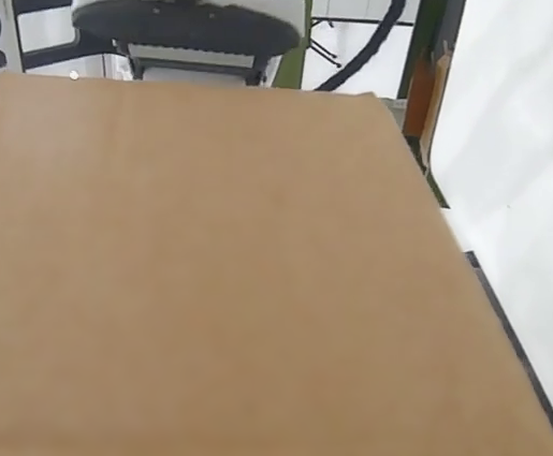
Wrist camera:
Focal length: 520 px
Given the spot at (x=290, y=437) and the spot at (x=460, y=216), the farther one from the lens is the spot at (x=460, y=216).
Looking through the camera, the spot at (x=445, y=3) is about 1063 millimetres away.
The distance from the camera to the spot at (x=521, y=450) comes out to 71 millimetres.
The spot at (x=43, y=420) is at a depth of 61 millimetres.
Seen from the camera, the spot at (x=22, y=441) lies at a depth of 59 millimetres.
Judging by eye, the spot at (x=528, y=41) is 394 millimetres from the camera.
